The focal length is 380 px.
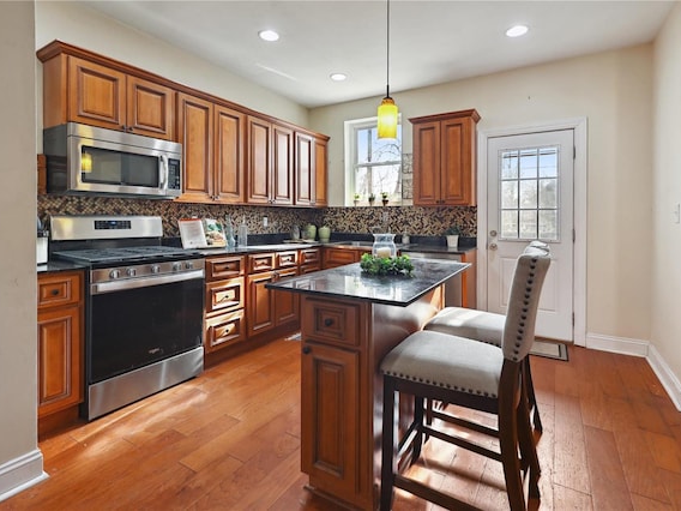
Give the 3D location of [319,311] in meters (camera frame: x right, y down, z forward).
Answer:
(-0.09, 0.23, 1.59)

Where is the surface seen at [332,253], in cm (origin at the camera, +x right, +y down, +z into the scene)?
(-9, -2, 441)

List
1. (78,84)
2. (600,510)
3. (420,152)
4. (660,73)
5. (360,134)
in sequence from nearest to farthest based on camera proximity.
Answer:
(600,510) → (78,84) → (660,73) → (420,152) → (360,134)

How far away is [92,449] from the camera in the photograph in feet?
6.52

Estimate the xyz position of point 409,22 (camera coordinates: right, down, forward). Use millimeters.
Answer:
(546, -1853, 3049)

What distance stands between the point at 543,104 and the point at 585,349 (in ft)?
7.93

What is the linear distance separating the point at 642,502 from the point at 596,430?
61 cm

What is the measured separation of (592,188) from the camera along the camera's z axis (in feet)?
12.0

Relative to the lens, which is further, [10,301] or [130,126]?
[130,126]

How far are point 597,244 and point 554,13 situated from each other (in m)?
2.03

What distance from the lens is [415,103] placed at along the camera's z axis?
4547 millimetres

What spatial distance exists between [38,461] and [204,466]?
2.44 feet

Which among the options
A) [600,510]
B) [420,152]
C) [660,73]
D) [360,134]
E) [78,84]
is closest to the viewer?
[600,510]

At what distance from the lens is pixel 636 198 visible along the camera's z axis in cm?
347

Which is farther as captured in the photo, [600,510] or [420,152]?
[420,152]

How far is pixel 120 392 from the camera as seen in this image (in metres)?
2.40

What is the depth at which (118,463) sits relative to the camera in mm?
1863

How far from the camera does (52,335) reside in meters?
2.08

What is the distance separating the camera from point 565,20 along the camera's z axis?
10.0ft

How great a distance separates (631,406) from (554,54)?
3.09m

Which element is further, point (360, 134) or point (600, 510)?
point (360, 134)

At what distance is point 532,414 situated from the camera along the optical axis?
222 centimetres

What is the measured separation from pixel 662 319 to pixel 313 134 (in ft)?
12.9
